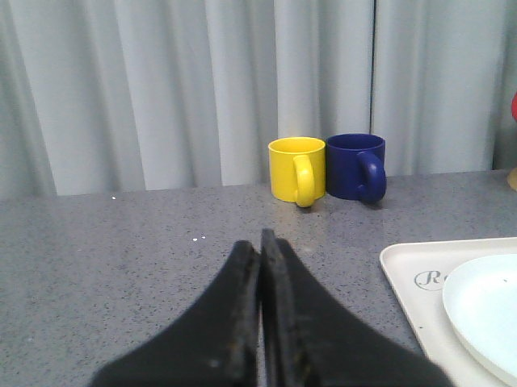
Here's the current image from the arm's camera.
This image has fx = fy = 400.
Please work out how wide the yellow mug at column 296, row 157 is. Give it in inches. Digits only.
3.3
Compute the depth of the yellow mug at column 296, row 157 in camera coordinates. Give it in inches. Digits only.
22.8
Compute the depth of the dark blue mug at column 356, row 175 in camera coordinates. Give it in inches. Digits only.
23.1
